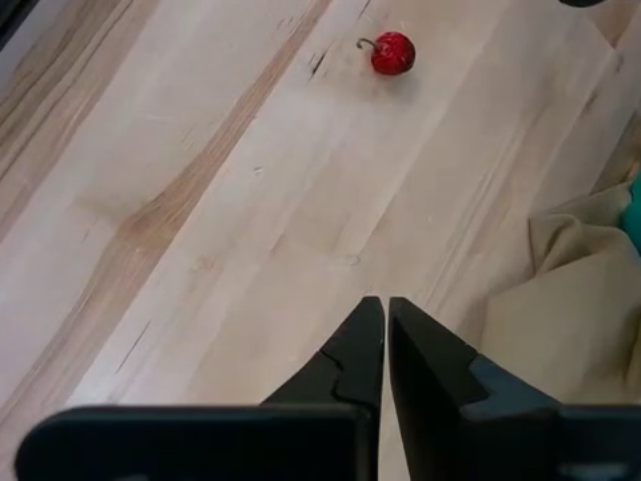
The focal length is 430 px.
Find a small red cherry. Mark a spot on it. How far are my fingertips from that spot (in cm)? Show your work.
Where the fingertips would meet: at (392, 320), depth: about 11.0 cm
Small red cherry: at (393, 55), depth: about 22.5 cm
Forward = object depth - fingertip depth = 22.5 - 11.0 = 11.5 cm
Right of the fingertips: about 1.1 cm
Down from the fingertips: about -11.8 cm
Total distance = sqrt(forward^2 + right^2 + down^2) = sqrt(11.5^2 + 1.1^2 + (-11.8)^2) = 16.5 cm
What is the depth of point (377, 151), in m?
0.242
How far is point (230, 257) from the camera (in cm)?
21.7
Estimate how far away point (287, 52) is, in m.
0.216
